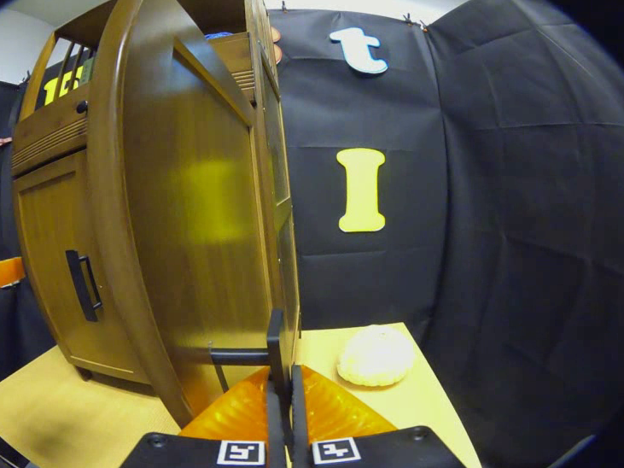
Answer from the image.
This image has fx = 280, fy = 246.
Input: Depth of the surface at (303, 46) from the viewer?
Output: Close to 13.2 inches.
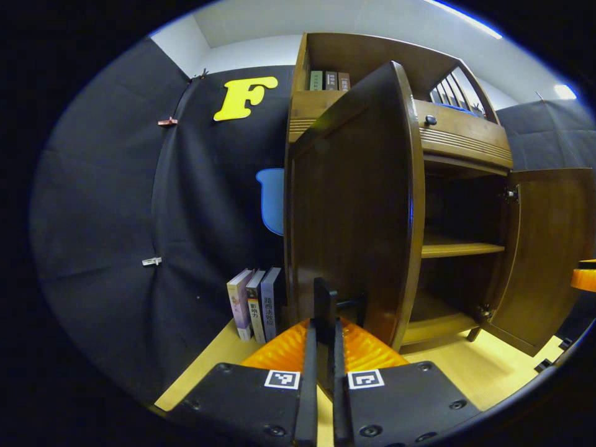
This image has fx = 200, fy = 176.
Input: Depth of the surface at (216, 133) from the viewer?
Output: Close to 30.7 inches.
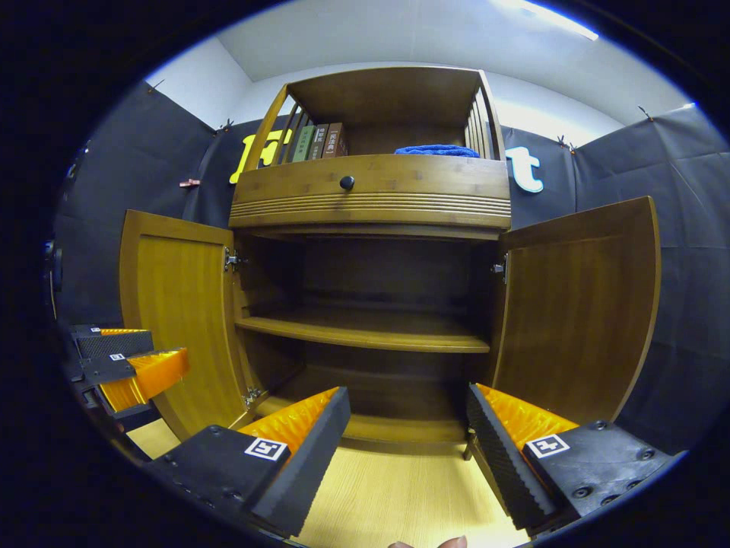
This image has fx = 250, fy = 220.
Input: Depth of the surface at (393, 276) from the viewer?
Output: Close to 11.7 inches.
